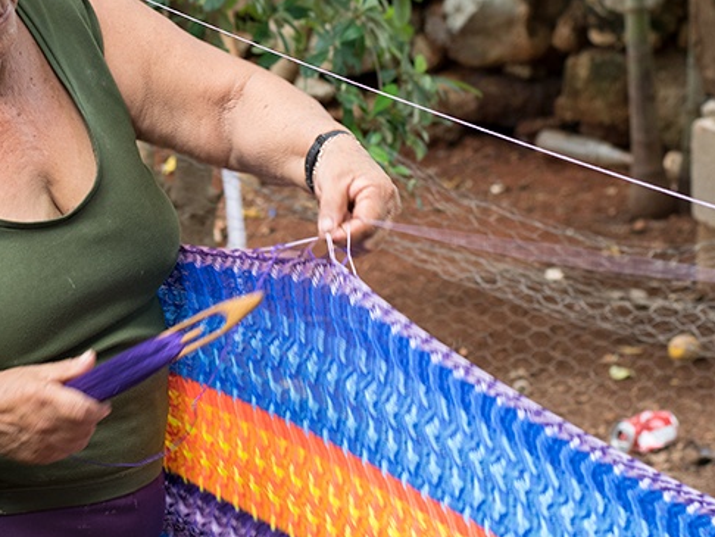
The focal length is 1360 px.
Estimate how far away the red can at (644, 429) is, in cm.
424.6
